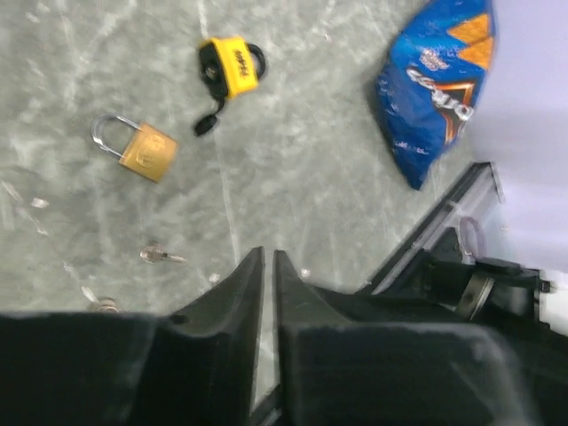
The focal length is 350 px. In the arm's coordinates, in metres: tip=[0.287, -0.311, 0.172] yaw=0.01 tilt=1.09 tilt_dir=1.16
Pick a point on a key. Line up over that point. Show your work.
Key: pixel (161, 256)
Going straight down, the gripper lands at: (154, 246)
Gap right in the image ≈ 0.006 m
Gap up in the image ≈ -0.008 m
Image right, in the arm's axes = (cos(yaw), sin(yaw)) = (cos(0.01), sin(0.01)) = (1.000, 0.010)
Image up, in the arm's axes = (-sin(yaw), cos(yaw)) = (-0.010, 1.000)
Move = gap right × image right + gap up × image up = 0.006 × (1.000, 0.010) + (-0.008) × (-0.010, 1.000) = (0.006, -0.008) m
New position = tip + move = (0.287, -0.311) + (0.006, -0.008) = (0.293, -0.319) m
Length of the move = √(0.006² + (-0.008)²) = 0.010 m
Lined up already (within 0.02 m)? 0.010 < 0.02, so yes
